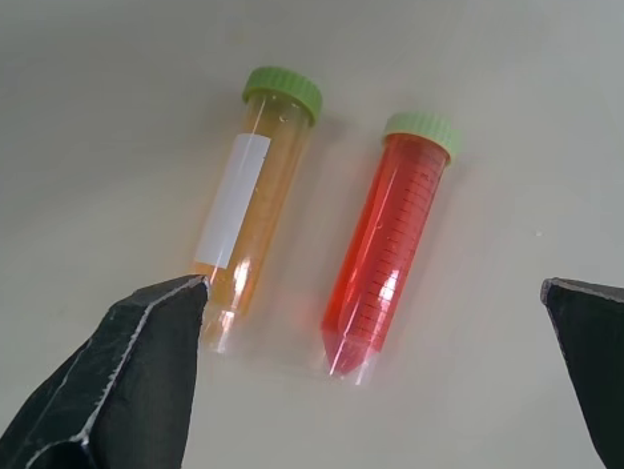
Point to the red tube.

(383, 243)

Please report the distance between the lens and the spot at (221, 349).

Roughly 22.5 cm.

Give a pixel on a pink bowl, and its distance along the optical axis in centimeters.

Pink bowl not visible.

